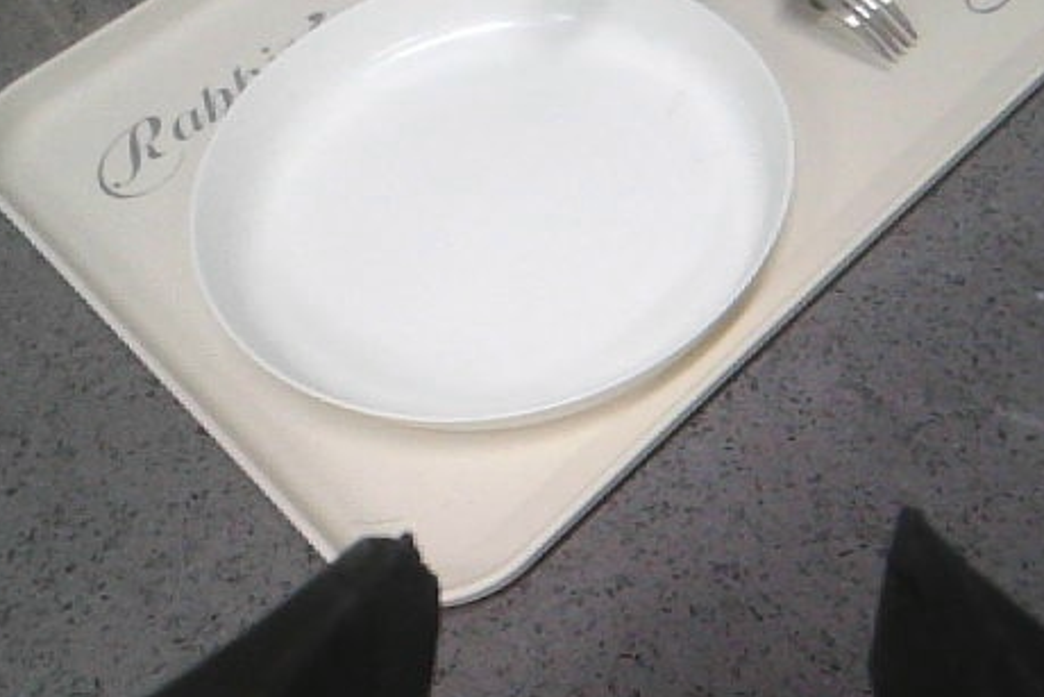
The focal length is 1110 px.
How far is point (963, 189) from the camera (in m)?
0.347
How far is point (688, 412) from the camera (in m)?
0.310
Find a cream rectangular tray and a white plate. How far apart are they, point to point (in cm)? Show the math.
Cream rectangular tray: pixel (87, 150), depth ≈ 38.7 cm
White plate: pixel (504, 185), depth ≈ 35.9 cm
Offset in the image plane ≈ 14.8 cm
Depth offset = 38.7 - 35.9 = 2.8 cm
Total distance = √(offset in the image plane² + depth offset²) = √(14.8² + 2.8²) = 15.1 cm
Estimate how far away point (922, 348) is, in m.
0.317
